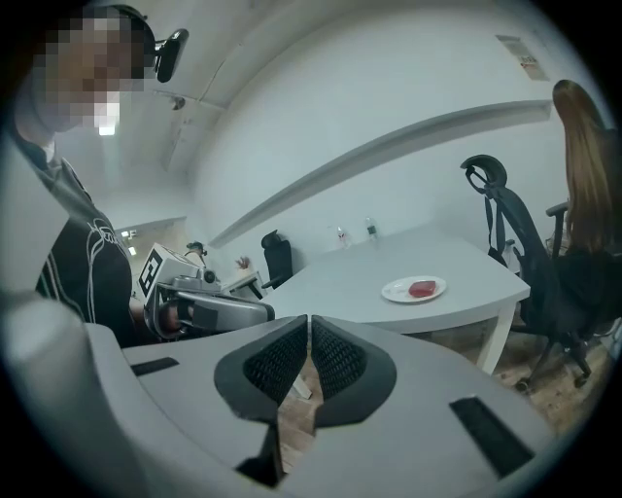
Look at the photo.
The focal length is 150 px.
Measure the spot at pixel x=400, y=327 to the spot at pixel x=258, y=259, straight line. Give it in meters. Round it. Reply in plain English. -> The spot at pixel x=258, y=259 lies at a distance from the spot at pixel x=400, y=327 of about 2.0 m.
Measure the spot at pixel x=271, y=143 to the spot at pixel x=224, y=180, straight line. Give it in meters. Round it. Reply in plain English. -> The spot at pixel x=224, y=180 lies at a distance from the spot at pixel x=271, y=143 of about 1.0 m.
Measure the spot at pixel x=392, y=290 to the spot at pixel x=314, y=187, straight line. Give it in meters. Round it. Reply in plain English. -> The spot at pixel x=314, y=187 lies at a distance from the spot at pixel x=392, y=290 of about 1.2 m.
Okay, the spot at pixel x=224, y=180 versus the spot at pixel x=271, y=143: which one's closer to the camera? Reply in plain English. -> Of the spot at pixel x=224, y=180 and the spot at pixel x=271, y=143, the lower depth value goes to the spot at pixel x=271, y=143.
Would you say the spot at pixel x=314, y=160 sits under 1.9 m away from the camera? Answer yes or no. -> yes
